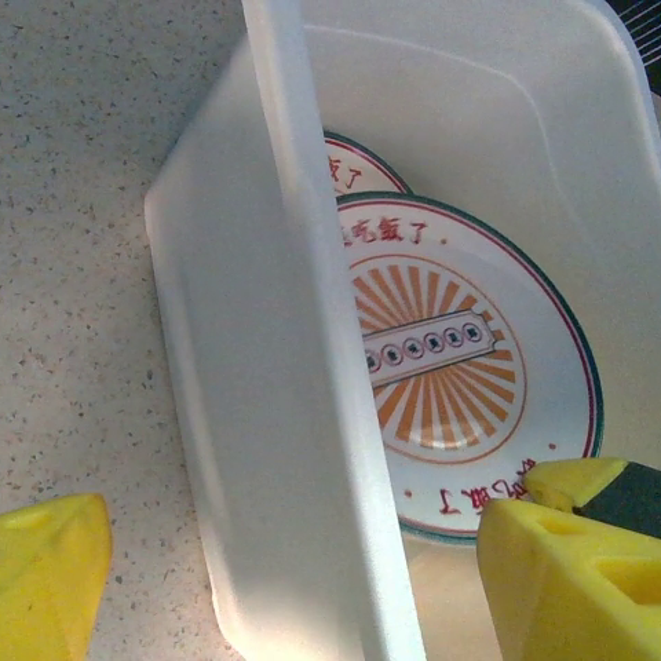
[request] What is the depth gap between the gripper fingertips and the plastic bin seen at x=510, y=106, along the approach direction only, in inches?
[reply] Approximately 10.2 inches
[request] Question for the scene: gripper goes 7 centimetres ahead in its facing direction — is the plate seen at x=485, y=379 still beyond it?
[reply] Yes
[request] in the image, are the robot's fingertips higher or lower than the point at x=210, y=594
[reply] Higher
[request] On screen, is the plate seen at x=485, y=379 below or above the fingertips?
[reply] Above
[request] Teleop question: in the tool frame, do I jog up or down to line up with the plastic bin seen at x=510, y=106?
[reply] Up
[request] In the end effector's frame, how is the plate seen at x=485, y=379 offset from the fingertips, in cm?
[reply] 9.1 centimetres to the right, 6.4 centimetres down, 15.0 centimetres forward
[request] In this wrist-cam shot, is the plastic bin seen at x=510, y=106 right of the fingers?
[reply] Yes
